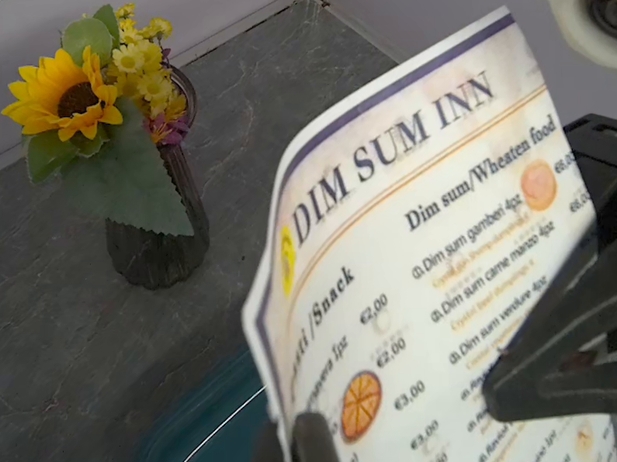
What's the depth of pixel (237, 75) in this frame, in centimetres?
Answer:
70.1 centimetres
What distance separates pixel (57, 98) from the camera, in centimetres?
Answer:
35.0 centimetres
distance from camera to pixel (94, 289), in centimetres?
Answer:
53.6 centimetres
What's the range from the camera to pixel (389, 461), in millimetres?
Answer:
134 millimetres
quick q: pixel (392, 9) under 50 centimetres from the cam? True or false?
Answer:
false
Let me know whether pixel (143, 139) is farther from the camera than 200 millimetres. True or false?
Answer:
true
